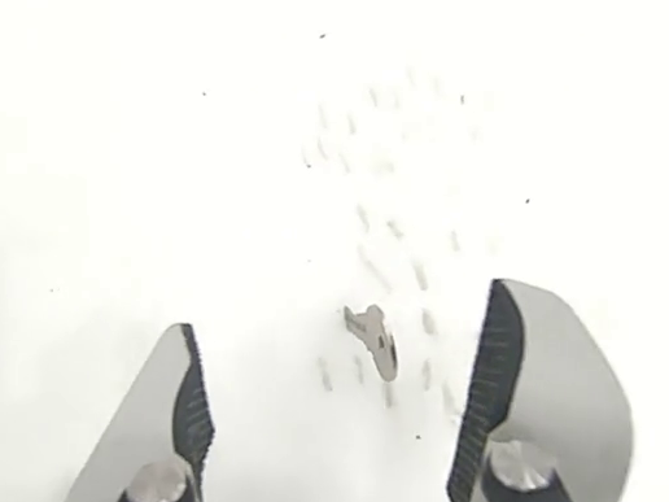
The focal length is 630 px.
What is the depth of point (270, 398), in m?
0.166
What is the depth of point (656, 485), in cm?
16.9
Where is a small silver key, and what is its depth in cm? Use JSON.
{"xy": [368, 324], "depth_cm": 17.2}
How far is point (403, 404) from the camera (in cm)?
16.9
